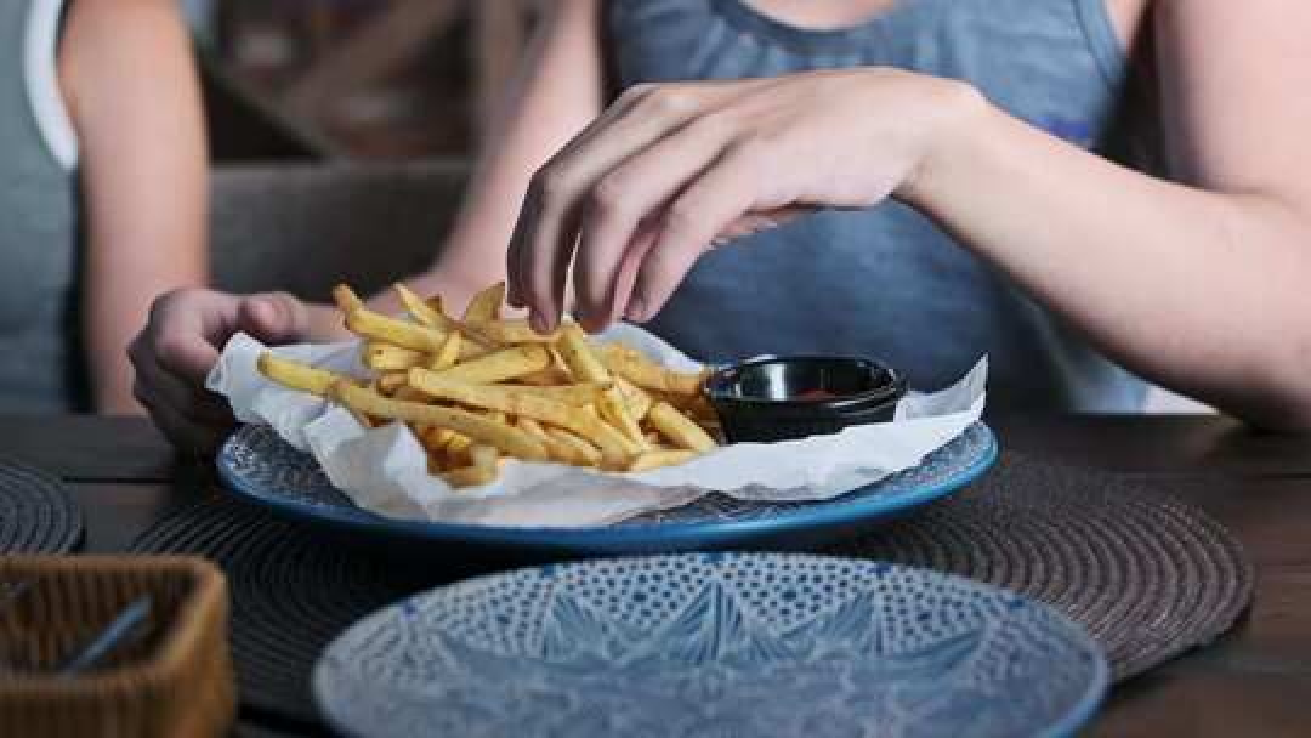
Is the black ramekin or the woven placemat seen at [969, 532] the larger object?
woven placemat

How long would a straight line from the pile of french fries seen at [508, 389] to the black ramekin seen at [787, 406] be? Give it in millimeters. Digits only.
100

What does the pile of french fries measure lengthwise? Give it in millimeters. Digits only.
164

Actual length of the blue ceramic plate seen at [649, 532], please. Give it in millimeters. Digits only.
254

